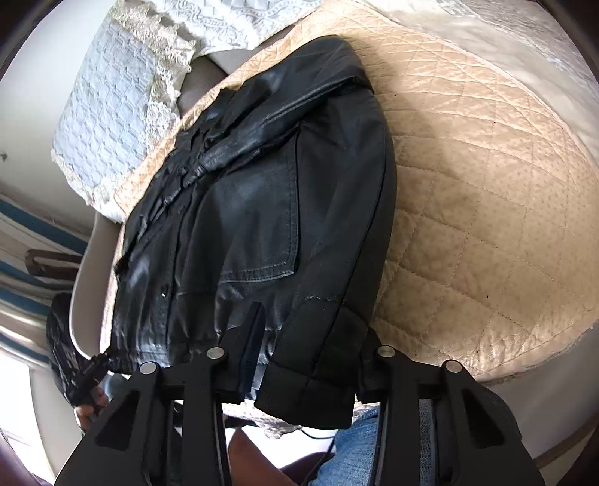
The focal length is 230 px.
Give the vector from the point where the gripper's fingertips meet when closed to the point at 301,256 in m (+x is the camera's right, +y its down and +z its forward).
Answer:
(0.001, -0.033, 0.012)

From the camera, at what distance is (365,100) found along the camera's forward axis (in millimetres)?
133

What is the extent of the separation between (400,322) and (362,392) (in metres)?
0.051

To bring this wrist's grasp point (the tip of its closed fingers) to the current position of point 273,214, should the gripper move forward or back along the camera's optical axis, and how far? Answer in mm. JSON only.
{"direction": "forward", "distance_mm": 42}

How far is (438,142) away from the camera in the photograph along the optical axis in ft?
0.384

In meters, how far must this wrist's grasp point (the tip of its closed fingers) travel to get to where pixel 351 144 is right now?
0.109

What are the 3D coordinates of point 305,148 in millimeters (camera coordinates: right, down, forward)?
(6, -80, 168)

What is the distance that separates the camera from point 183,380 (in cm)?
6.4

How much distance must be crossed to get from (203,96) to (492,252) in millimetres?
588

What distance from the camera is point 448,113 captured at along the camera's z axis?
11.7cm

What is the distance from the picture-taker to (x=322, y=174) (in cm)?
14.9

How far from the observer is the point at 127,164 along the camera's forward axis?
20.24 inches

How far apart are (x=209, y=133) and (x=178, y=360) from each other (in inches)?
13.56

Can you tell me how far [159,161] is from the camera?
0.503 metres

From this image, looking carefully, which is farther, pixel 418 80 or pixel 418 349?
pixel 418 80

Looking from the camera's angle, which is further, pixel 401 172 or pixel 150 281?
pixel 150 281

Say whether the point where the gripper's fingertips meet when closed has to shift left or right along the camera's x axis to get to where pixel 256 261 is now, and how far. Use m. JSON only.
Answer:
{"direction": "left", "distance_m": 0.032}

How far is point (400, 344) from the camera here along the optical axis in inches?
3.97

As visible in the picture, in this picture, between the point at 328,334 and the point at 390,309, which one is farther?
the point at 390,309

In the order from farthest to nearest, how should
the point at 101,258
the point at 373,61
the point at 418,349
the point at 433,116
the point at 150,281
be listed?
the point at 101,258 → the point at 150,281 → the point at 373,61 → the point at 433,116 → the point at 418,349

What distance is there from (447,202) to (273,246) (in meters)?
0.116

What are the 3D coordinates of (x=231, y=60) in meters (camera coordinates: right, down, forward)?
(-0.152, -0.438, 0.375)

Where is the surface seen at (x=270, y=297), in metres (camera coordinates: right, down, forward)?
(-0.017, 0.029, 0.140)

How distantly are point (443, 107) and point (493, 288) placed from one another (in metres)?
0.131

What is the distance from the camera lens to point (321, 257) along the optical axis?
100 millimetres

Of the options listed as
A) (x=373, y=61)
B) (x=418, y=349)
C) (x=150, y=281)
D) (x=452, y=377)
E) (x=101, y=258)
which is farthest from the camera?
(x=101, y=258)

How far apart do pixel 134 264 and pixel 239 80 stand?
0.432 metres
